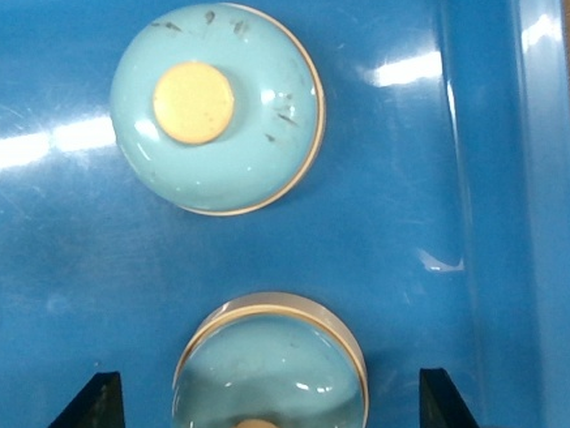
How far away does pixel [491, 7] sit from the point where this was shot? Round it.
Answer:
13 cm
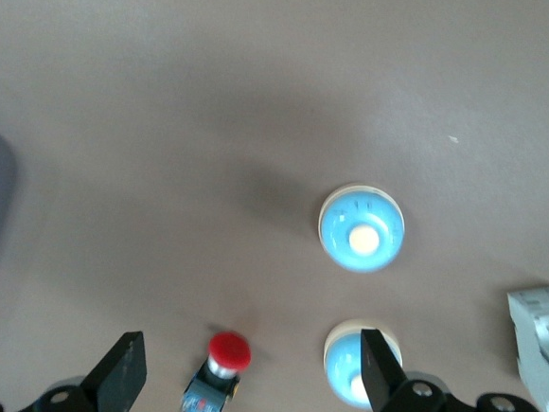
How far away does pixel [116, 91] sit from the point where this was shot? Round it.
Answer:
30 cm
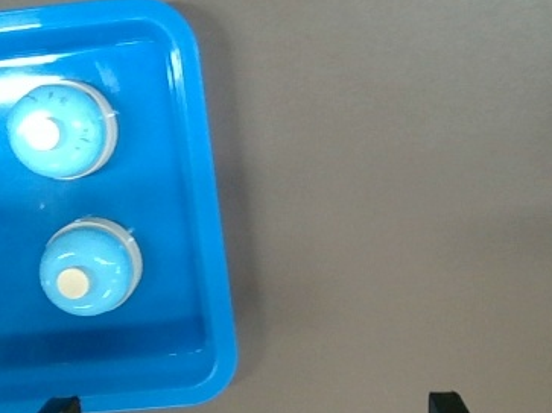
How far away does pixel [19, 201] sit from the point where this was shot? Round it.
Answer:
40 cm
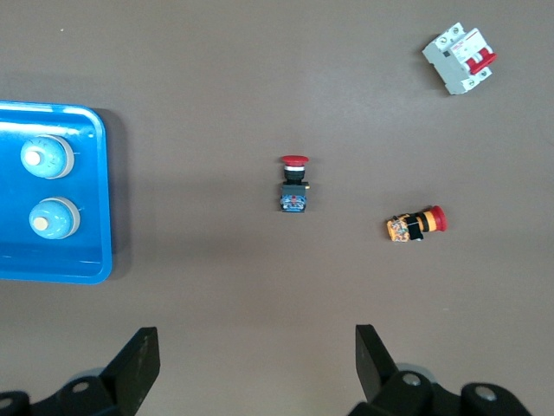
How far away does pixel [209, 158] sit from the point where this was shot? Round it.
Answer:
49 cm
